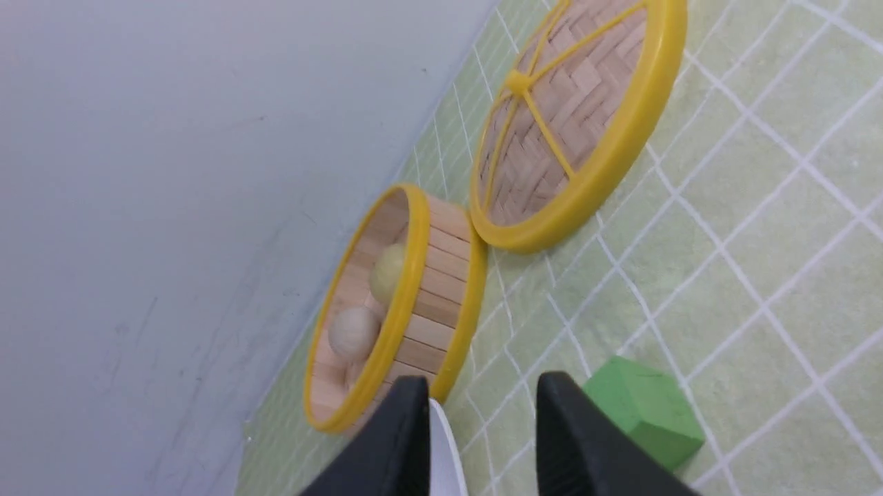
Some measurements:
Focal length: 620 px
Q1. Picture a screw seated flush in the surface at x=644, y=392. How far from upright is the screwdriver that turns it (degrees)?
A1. Roughly 89 deg

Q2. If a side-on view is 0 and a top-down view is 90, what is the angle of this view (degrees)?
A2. Roughly 21 deg

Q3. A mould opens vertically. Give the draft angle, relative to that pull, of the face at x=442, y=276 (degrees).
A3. Roughly 1 deg

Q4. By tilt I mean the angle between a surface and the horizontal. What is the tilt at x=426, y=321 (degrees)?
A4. Roughly 90 deg

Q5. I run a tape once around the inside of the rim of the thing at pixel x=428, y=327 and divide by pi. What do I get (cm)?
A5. Roughly 20.3 cm

